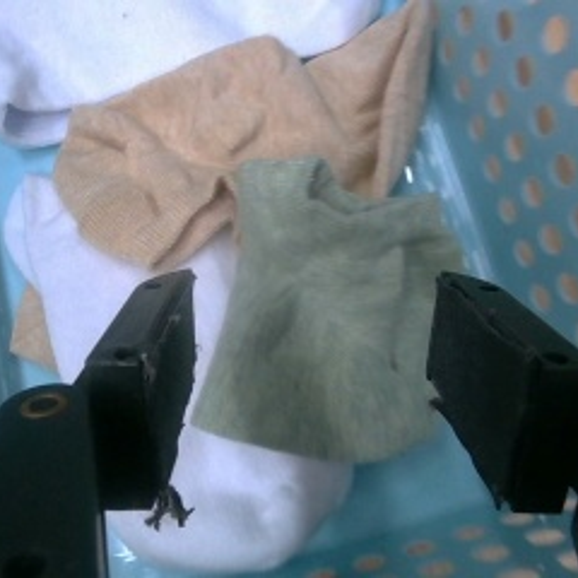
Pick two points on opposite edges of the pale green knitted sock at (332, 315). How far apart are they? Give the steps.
Actual size ≈ 7.0 cm
Edge pixels: (306, 453), (355, 195)
Size in pixels = √((355 − 306)² + (453 − 195)²) = 263 px
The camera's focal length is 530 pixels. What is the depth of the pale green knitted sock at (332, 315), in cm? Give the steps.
Depth = focal length × actual size / size in pixels = 530 × 7.0 / 263 = 14.1 cm
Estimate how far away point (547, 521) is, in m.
0.148
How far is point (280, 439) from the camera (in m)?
0.139
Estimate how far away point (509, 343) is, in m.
0.075
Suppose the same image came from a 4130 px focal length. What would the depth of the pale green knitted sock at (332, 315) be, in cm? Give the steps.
Depth = focal length × actual size / size in pixels = 4130 × 7.0 / 263 = 109.9 cm
